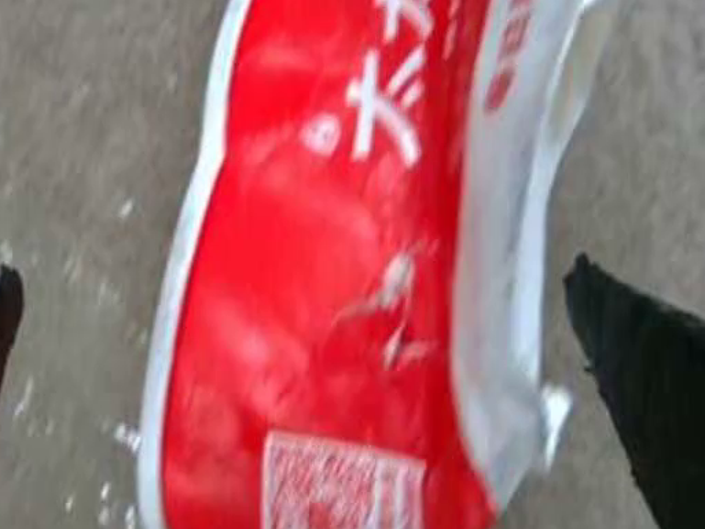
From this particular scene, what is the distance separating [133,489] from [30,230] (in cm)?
6.2

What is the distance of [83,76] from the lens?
0.187 m

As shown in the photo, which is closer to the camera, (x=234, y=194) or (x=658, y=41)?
(x=234, y=194)

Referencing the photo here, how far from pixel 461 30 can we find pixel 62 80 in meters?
0.111

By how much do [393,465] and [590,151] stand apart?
8.9cm

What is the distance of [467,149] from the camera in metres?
0.157

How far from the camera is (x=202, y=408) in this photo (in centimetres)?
15.3

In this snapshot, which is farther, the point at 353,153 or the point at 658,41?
the point at 658,41

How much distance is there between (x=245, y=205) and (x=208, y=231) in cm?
1.0

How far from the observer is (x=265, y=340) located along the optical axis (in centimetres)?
15.4

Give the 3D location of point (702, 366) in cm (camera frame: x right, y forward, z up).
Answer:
(4.6, 9.8, -1.0)

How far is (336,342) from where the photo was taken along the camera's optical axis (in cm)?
15.4

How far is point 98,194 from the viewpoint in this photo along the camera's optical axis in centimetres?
18.1

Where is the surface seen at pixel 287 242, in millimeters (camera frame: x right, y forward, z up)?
(-15, 159, 4)

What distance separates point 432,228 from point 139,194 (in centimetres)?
8.1

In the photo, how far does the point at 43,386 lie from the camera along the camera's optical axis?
6.72 inches

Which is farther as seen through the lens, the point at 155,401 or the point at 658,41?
the point at 658,41

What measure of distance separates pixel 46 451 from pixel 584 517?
0.139 meters

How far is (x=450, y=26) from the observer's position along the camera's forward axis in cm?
16.7

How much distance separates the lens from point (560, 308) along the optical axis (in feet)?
0.615

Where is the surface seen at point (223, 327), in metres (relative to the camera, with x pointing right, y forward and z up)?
(-0.030, 0.156, -0.011)
